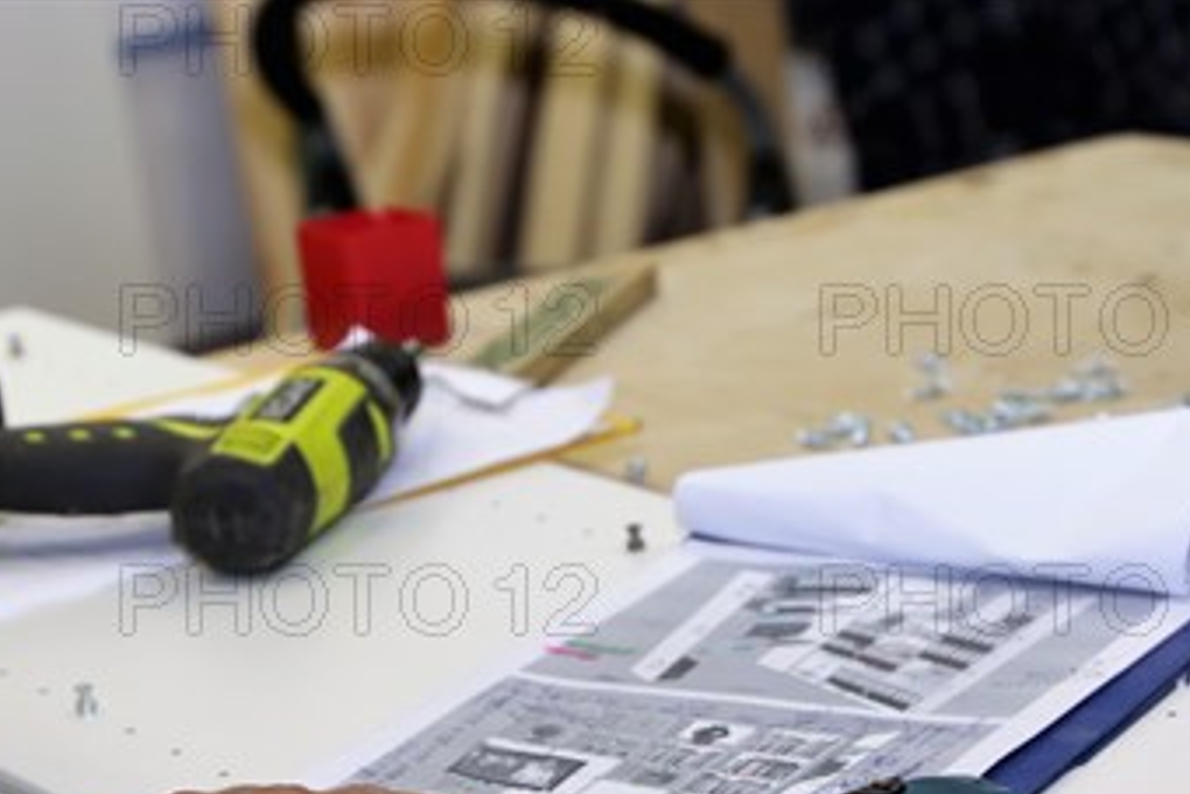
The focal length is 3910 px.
**Question:** How far should the jaws open to grab the red plastic cap at column 376, row 274?
**Answer:** 0.07 metres

**Question:** How far does the camera sit from the red plastic cap at column 376, row 274?
**Answer:** 1.68 metres

**Question:** How far away from the viewer does the cordless drill at column 127, row 459 sit?
**Answer:** 1.45 metres

